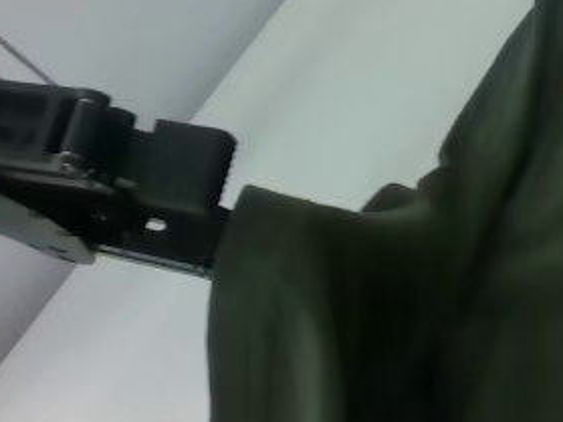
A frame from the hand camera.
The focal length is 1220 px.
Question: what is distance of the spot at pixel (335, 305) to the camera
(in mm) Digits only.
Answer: 375

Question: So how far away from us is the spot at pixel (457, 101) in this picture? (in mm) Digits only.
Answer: 559

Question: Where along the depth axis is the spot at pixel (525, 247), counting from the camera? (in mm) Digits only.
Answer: 421

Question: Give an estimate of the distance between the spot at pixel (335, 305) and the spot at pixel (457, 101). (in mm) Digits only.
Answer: 210

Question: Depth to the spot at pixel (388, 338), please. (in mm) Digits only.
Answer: 403

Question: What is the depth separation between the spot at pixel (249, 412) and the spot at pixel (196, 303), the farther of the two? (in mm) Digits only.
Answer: 273

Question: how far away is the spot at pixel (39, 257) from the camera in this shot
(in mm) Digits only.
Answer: 855

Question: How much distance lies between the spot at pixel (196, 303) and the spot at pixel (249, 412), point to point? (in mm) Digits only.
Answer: 275

